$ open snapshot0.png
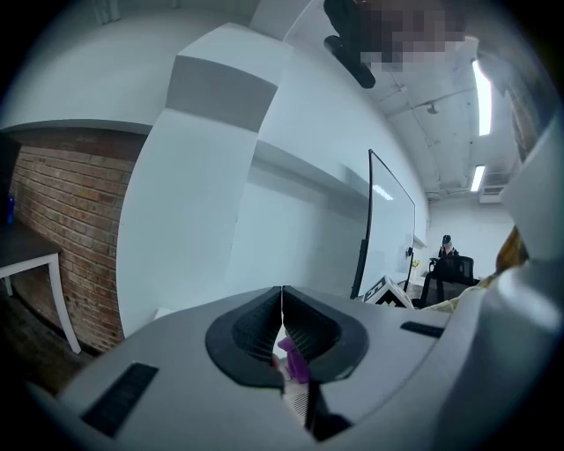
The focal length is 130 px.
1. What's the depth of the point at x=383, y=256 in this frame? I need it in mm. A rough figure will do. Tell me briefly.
759 millimeters, roughly.
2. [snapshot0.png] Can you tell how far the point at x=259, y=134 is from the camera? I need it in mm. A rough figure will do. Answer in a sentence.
The point at x=259, y=134 sits about 514 millimeters away.
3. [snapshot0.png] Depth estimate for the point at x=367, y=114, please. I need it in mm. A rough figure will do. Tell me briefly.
1078 millimeters from the camera.
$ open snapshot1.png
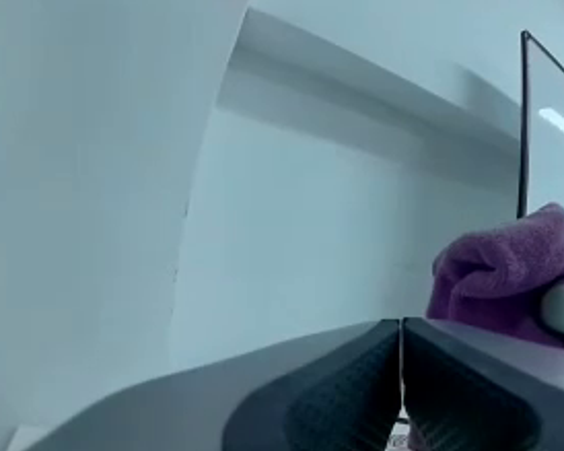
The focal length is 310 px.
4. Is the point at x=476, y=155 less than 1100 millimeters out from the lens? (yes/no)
yes
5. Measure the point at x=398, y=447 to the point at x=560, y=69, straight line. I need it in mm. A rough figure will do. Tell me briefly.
Best guess: 1099 millimeters.
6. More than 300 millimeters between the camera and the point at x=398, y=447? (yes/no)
yes
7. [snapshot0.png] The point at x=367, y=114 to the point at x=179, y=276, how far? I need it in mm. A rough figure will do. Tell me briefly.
~2032 millimeters
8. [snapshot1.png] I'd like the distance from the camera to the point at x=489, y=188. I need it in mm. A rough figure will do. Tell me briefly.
Depth: 882 millimeters.
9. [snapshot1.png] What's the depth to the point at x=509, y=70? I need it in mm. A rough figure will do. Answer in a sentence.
That's 729 millimeters.
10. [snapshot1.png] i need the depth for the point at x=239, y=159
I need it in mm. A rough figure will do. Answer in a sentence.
It's roughly 663 millimeters from the lens.
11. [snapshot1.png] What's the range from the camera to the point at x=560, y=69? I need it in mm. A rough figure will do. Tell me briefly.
Approximately 612 millimeters.
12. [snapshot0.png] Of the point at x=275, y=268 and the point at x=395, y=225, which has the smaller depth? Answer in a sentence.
That's the point at x=275, y=268.
